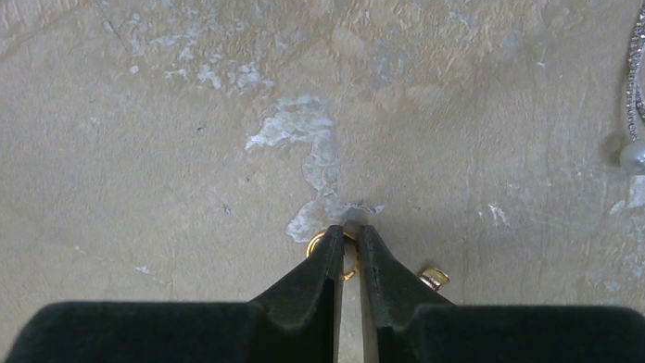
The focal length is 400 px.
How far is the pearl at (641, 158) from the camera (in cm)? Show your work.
Real span: about 1.1 cm
Edges: (641, 142), (641, 175)
Span in the image = 175 - 142 = 33 px
Distance = focal length * real span / span in the image = 400 * 1.1 / 33 = 13.3 cm
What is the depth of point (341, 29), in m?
0.14
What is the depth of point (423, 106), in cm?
14.0
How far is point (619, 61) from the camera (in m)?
0.13
